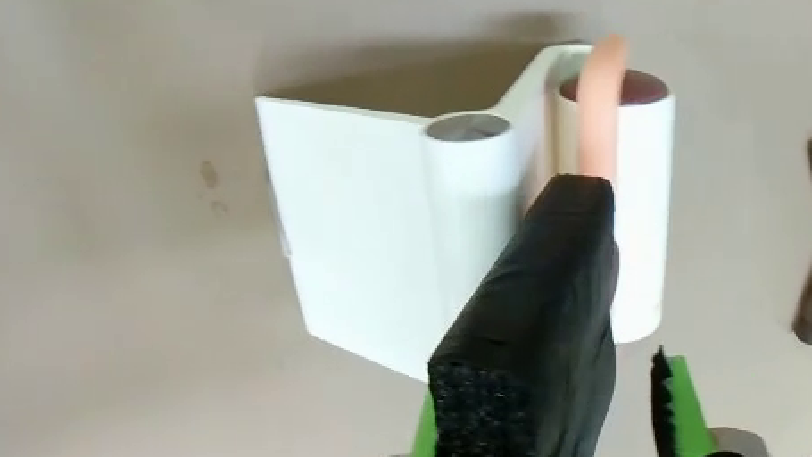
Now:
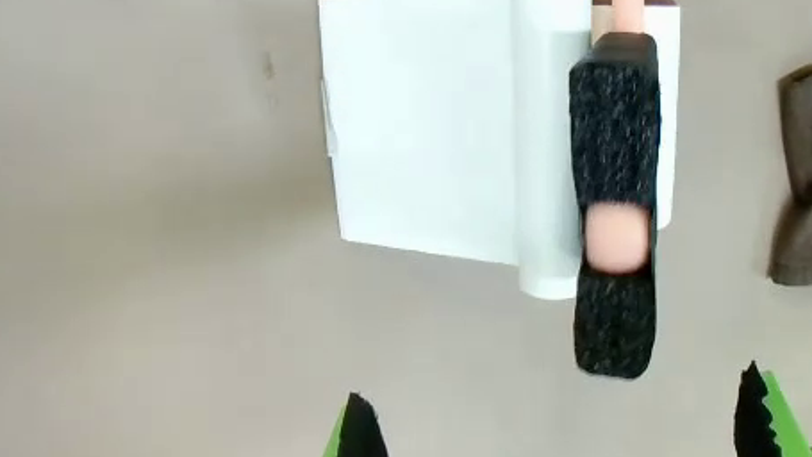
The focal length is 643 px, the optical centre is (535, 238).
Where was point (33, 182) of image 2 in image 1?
[5, 288]
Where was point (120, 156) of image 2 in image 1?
[80, 264]
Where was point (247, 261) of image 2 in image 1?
[214, 352]
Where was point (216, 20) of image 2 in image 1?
[152, 131]
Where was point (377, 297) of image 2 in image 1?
[348, 380]
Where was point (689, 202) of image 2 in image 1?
[704, 269]
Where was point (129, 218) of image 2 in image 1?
[97, 318]
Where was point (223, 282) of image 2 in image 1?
[194, 371]
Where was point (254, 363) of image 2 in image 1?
[231, 436]
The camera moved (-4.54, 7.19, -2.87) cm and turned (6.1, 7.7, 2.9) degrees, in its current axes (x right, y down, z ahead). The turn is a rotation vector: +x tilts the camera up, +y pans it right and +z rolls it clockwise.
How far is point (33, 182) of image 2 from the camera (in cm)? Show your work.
In image 1: (5, 288)
Lens distortion: too large to triangulate
Depth by eye ≈ 19.2 cm
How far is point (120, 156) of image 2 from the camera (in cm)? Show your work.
In image 1: (80, 264)
Lens distortion: too large to triangulate
Depth by eye ≈ 20.9 cm
